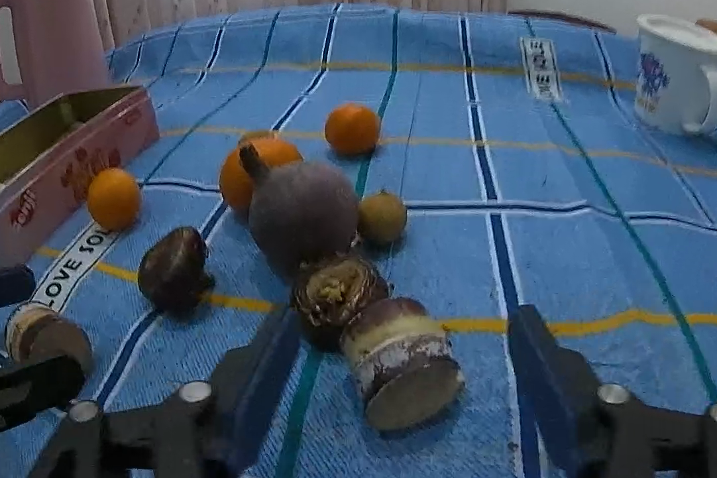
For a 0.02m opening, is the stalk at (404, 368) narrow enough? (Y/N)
N

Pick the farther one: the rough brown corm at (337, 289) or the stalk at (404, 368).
The rough brown corm, it's more distant.

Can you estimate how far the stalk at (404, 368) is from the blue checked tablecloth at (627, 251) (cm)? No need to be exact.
Roughly 14cm.

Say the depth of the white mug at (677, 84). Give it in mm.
Close to 288mm.

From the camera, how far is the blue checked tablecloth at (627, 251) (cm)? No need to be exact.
About 18cm from the camera.

